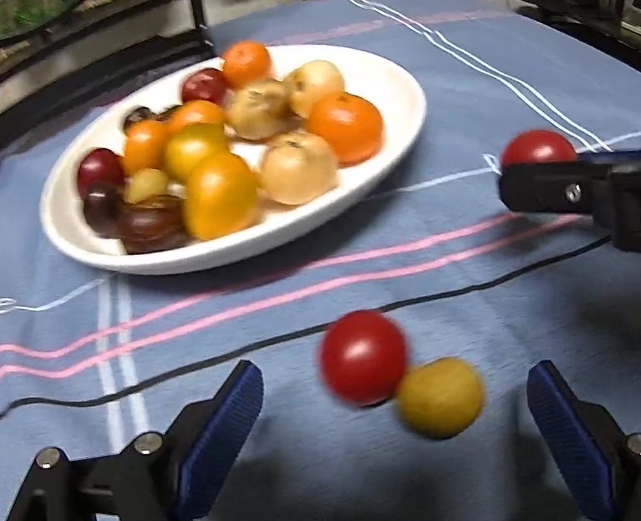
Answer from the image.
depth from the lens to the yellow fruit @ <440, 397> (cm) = 11.1
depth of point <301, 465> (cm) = 12.1
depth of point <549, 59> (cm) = 29.7
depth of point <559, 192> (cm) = 10.3
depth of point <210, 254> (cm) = 14.7
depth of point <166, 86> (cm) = 30.0
